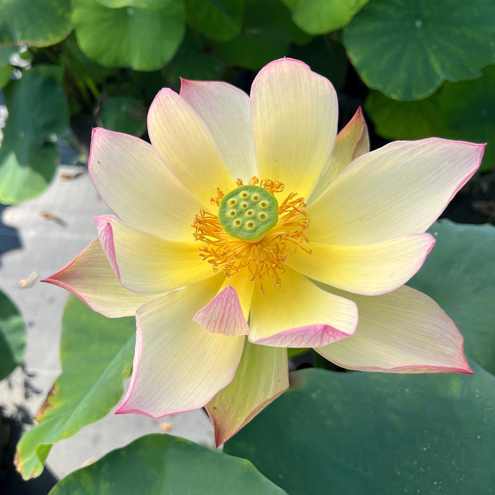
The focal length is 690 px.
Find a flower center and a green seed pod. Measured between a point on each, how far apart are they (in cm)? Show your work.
Flower center: at (252, 230), depth ≈ 31.8 cm
Green seed pod: at (248, 212), depth ≈ 31.6 cm
Offset across the image ≈ 0.8 cm
Depth offset = 31.8 − 31.6 = 0.2 cm
Distance = √(offset across the image² + depth offset²) = √(0.8² + 0.2²) = 0.8 cm
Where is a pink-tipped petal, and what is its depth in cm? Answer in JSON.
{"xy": [392, 191], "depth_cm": 30.2}
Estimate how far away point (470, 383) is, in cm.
30.6
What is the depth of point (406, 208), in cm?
29.8
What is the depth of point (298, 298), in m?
0.315
